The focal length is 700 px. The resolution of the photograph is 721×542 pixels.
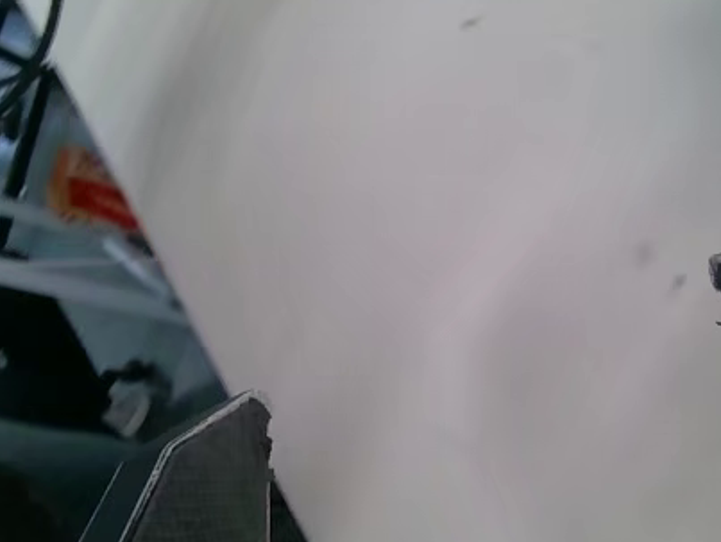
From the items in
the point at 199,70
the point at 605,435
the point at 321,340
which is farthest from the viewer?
the point at 199,70

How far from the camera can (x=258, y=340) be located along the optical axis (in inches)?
8.70

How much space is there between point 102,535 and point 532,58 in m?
0.178

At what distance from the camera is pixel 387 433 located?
0.178m

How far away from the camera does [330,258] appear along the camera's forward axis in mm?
218

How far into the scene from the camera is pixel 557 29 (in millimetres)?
204

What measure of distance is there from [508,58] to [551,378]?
0.103 metres

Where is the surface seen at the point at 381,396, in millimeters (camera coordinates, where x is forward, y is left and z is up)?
(184, -6, -33)

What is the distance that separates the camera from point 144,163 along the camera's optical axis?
1.002 ft

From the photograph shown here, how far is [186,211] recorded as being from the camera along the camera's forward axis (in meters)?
0.272

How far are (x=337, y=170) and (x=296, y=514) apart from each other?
0.358 feet

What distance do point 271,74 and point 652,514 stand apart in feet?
0.700

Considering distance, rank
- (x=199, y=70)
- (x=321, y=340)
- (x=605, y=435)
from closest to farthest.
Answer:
(x=605, y=435) < (x=321, y=340) < (x=199, y=70)

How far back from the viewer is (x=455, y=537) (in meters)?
0.156

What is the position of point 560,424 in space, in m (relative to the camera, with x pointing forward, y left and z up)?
(0.152, -0.045, -0.034)

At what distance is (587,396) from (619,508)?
2.5 cm

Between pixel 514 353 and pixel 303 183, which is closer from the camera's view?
pixel 514 353

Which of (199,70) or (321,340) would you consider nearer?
(321,340)

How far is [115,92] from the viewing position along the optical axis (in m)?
0.349

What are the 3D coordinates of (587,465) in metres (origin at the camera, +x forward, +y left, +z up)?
(0.144, -0.049, -0.042)

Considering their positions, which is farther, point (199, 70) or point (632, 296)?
point (199, 70)

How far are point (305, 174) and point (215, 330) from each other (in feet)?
0.196

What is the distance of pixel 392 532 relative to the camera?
0.544ft
